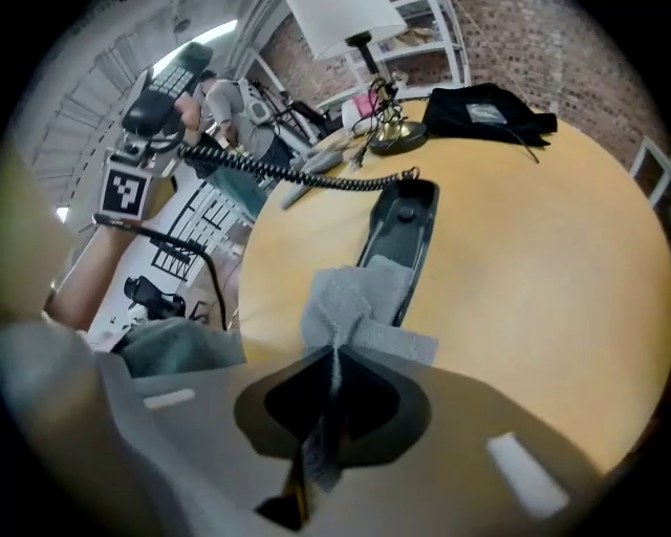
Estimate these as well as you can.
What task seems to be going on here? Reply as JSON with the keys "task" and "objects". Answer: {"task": "wiping a telephone base with a cloth while the handset is held up", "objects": ["grey cloth", "telephone base", "telephone handset"]}
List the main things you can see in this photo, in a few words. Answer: Table, telephone handset, coiled cord, phone base, grey cloth, lamp, black fabric item, people
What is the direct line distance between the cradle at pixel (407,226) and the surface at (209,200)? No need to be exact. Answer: Approx. 248 cm.
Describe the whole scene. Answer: A gripper holds a grey cloth against a dark telephone base on a round, light wood table, while the handset is held up to the left with its coiled cord stretched across. A lamp with a white shade and a black fabric item sit toward the back of the table. Behind it are a brick wall, white shelving and a person in the background.
